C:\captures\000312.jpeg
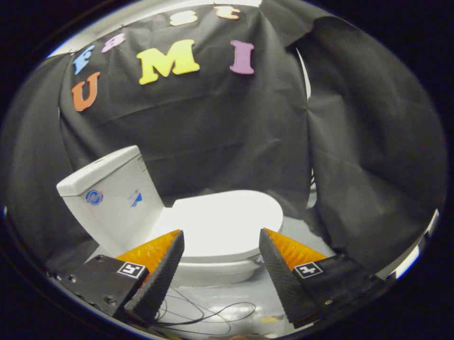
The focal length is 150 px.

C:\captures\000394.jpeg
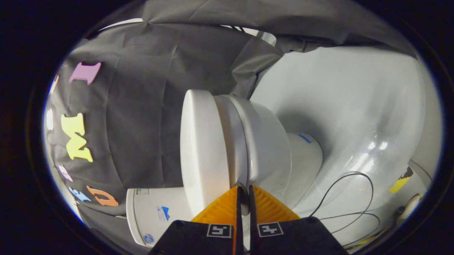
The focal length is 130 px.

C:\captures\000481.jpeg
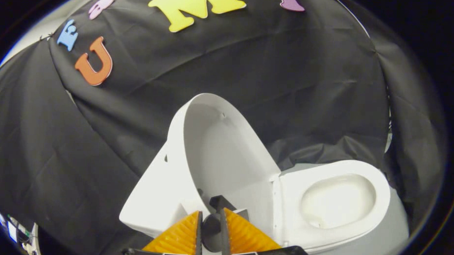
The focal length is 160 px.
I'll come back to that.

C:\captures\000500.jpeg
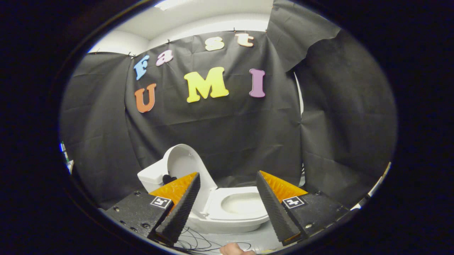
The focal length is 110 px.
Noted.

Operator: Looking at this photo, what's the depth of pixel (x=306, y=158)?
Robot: Maybe 77.8 cm.
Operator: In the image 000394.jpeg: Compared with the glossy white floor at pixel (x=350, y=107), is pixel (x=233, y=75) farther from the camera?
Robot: Yes.
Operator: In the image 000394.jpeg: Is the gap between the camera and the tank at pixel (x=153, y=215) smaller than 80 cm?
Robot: Yes.
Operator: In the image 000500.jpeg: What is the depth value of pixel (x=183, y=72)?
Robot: 90.7 cm from the camera.
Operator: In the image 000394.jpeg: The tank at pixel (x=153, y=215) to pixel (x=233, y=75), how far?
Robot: ~100.4 cm
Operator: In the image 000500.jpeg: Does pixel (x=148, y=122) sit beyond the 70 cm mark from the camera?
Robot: Yes.
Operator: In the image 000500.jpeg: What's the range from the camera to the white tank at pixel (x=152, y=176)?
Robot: Looks like 31.7 cm.
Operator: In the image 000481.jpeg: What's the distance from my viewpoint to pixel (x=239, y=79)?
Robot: Roughly 78.7 cm.
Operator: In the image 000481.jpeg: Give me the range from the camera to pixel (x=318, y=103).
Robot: About 86.2 cm from the camera.
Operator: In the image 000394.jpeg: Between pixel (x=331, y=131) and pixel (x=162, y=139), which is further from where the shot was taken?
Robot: Pixel (x=162, y=139) is further.
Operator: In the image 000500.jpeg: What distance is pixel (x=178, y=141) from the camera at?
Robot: Pixel (x=178, y=141) sits about 105.6 cm away.
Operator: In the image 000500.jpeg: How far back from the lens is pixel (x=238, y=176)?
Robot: I'd say 118.9 cm.
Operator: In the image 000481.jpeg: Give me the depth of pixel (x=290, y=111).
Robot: It's 90.5 cm away.
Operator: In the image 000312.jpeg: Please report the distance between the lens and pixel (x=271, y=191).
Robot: Pixel (x=271, y=191) sits about 114.8 cm away.
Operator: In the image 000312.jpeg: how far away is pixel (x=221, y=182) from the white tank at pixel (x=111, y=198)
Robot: About 86.9 cm.
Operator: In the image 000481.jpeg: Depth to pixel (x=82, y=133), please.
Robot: Its depth is about 78.9 cm.
